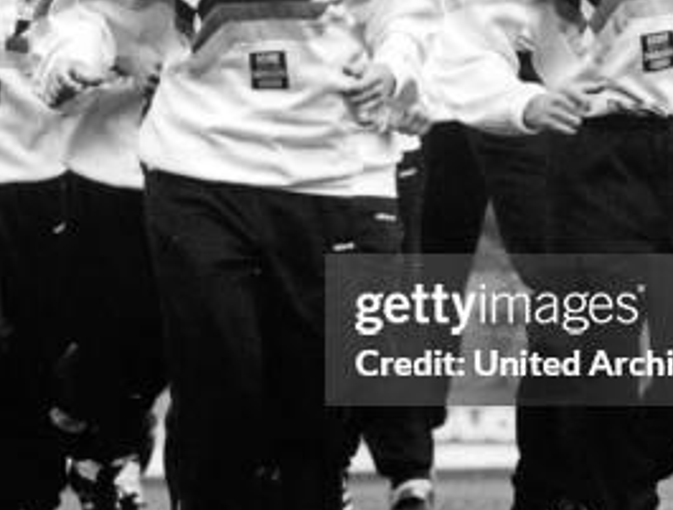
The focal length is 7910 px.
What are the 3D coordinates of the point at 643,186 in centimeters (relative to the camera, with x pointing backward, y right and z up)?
(-1877, 73, 16)

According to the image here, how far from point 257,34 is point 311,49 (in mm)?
132

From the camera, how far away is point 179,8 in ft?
62.1

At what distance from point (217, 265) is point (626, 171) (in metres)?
1.01

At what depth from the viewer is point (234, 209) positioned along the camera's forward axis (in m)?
18.6

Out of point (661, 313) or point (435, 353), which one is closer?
point (661, 313)

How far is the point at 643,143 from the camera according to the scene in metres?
18.8

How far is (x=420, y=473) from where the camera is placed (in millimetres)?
24882

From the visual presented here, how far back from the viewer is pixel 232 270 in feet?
61.0

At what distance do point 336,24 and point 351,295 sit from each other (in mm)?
655

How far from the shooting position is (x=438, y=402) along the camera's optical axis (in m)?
24.4

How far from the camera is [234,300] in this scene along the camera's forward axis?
18.6 meters

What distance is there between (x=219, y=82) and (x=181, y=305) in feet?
1.77

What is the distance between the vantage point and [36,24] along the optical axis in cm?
2025

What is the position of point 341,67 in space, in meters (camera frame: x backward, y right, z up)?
(-18.75, 0.01, 0.45)

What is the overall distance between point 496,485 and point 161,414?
2.12 metres

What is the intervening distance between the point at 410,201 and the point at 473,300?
224 cm

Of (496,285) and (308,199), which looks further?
(496,285)

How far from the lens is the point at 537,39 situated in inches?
758

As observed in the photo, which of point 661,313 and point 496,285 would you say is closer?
point 661,313

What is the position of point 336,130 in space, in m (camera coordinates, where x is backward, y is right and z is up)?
(-18.72, 0.00, 0.29)
